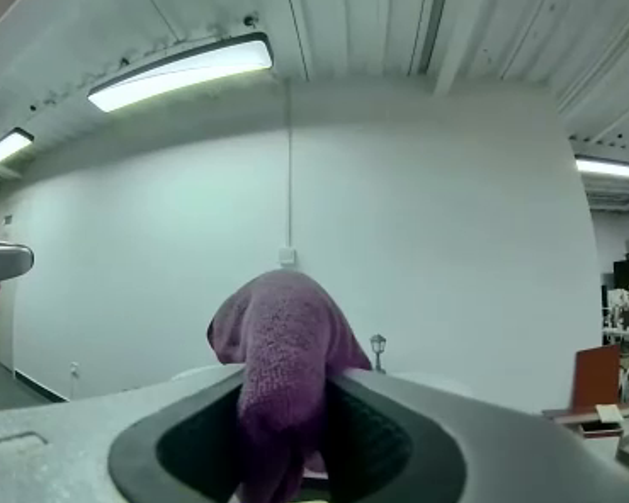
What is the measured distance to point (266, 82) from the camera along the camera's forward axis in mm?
1615

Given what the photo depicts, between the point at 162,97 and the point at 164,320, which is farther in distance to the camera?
the point at 162,97

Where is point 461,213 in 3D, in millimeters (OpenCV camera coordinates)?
(812, -202, 1322)

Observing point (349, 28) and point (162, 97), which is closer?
point (349, 28)

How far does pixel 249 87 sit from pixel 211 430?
2057 mm

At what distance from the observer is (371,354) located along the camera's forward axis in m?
1.249

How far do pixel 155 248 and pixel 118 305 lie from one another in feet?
1.646

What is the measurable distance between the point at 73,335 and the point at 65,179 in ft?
4.925

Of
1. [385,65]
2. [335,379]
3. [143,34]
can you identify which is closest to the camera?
[335,379]

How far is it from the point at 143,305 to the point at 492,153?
7.831ft

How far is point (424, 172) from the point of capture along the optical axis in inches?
54.52

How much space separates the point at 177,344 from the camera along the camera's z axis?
137.6 centimetres

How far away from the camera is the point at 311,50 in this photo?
1.358 m

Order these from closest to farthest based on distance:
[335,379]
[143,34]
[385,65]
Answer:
[335,379] < [143,34] < [385,65]

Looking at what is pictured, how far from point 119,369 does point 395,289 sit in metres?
1.834

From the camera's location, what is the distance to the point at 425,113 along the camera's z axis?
145.2cm

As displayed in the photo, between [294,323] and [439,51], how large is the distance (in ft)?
6.386

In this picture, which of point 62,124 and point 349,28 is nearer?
point 349,28

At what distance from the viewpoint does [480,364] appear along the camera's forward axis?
3.871 ft

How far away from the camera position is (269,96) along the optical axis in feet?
5.261

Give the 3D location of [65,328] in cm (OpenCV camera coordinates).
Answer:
(-198.8, 66.4, 148.6)

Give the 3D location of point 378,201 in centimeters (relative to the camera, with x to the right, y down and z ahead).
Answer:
(35.4, -27.4, 138.7)

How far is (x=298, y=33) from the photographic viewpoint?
1.219m
